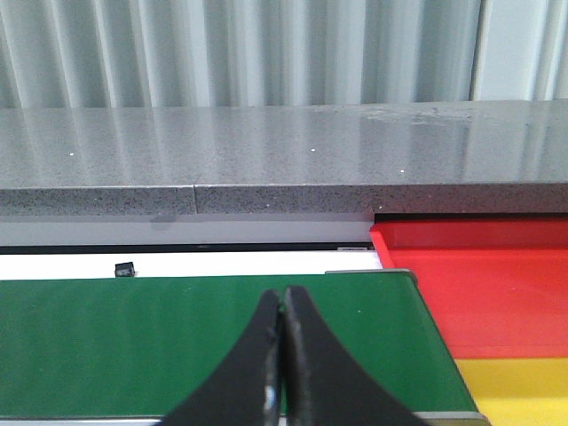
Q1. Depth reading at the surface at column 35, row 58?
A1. 0.995 m from the camera.

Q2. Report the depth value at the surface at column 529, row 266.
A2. Maybe 0.506 m.

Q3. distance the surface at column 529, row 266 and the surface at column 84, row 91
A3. They're about 0.960 m apart.

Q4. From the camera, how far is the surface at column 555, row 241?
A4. About 0.537 m.

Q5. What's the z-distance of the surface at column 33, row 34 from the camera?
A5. Estimated at 0.975 m.

